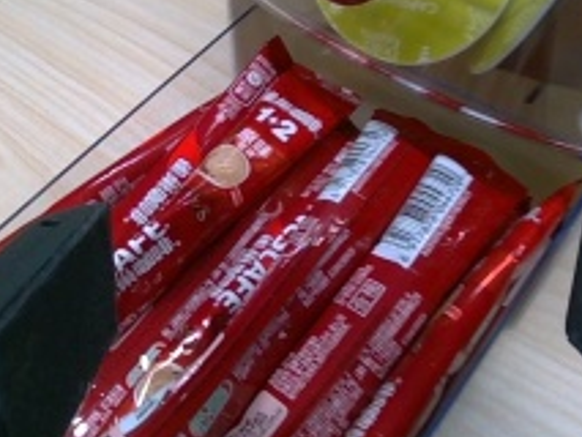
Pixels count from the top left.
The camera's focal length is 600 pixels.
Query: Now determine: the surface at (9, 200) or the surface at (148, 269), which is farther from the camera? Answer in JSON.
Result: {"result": "surface at (9, 200)"}
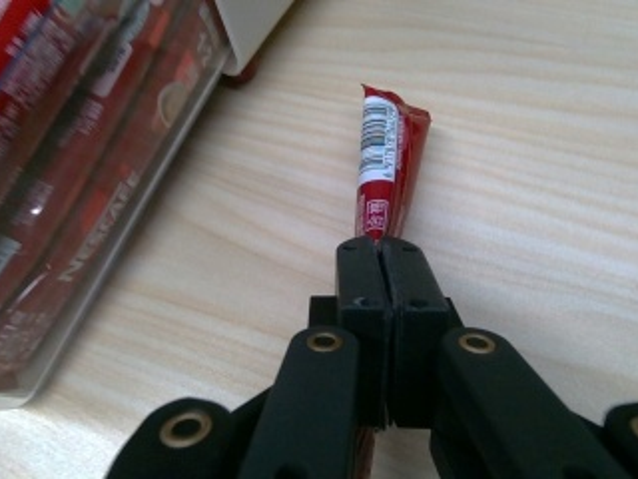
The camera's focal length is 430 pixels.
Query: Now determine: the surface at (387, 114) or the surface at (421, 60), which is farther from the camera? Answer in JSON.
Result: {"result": "surface at (421, 60)"}
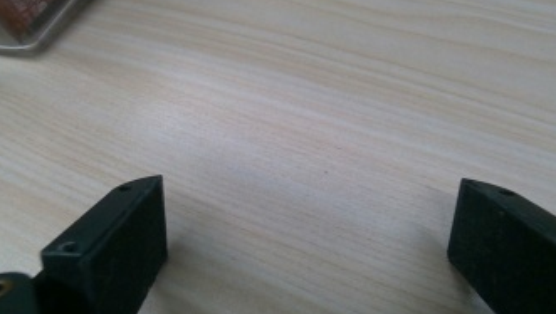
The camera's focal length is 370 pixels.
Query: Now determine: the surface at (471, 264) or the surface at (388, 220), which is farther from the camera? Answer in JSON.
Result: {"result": "surface at (388, 220)"}
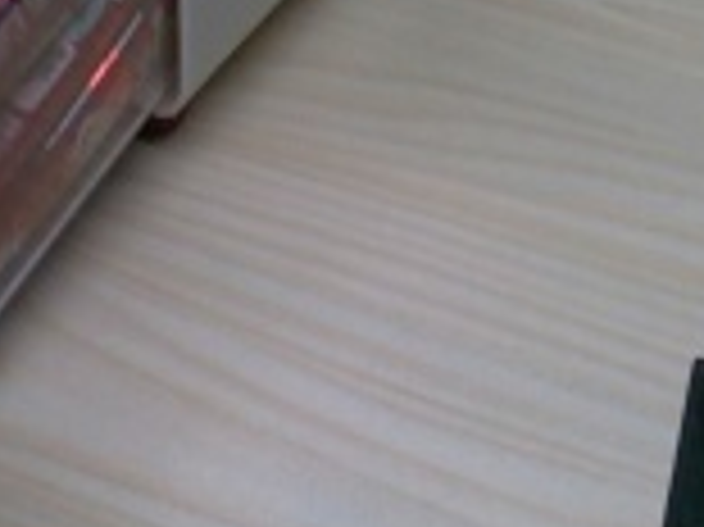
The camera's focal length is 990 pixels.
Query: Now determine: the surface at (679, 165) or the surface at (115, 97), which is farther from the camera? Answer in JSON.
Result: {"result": "surface at (679, 165)"}
